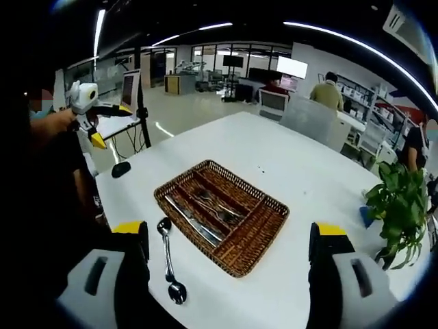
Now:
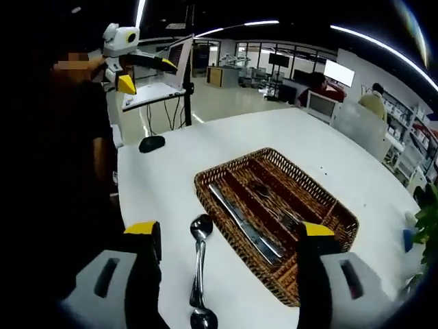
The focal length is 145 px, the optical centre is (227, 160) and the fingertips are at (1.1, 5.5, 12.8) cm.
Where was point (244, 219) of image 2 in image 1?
[192, 217]
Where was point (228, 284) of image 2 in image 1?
[188, 262]
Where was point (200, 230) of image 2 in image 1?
[164, 228]
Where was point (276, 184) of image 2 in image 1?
[213, 189]
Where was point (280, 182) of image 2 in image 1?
[216, 187]
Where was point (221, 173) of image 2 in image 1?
[173, 186]
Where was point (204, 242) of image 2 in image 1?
[167, 235]
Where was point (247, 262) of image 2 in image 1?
[197, 245]
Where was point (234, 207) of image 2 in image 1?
[184, 209]
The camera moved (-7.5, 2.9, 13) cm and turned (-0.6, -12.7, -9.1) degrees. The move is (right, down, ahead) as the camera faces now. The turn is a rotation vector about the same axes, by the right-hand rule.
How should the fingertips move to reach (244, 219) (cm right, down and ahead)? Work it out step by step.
Match in image 1: (192, 217)
Lens distortion: too large to triangulate
Depth ~ 28.1 cm
Right of the camera ~ 3.6 cm
Down from the camera ~ 12.4 cm
From the fingertips = (right, down, depth) - fingertips = (3.6, 12.4, 28.1) - (1.1, 5.5, 12.8) = (2.5, 6.9, 15.3) cm
Would closing now pinch that exact spot? no
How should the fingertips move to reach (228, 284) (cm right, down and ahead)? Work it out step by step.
Match in image 1: (188, 262)
Lens distortion: too large to triangulate
Depth ~ 18.2 cm
Right of the camera ~ 0.2 cm
Down from the camera ~ 21.6 cm
From the fingertips = (right, down, depth) - fingertips = (0.2, 21.6, 18.2) - (1.1, 5.5, 12.8) = (-0.9, 16.1, 5.4) cm
Would closing now pinch that exact spot? no
